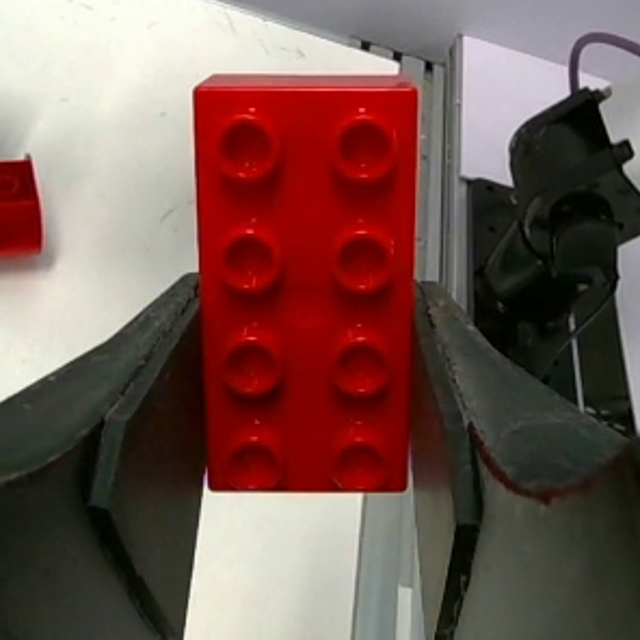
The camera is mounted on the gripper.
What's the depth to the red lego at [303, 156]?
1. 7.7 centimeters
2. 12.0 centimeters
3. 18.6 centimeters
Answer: 2.
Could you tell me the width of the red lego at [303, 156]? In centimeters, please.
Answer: 3.1 centimeters
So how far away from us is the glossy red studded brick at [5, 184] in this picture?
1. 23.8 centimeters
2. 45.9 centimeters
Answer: 2.
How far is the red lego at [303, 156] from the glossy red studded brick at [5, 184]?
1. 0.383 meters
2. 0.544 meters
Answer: 1.
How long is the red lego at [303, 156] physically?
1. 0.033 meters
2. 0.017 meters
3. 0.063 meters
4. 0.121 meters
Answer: 3.
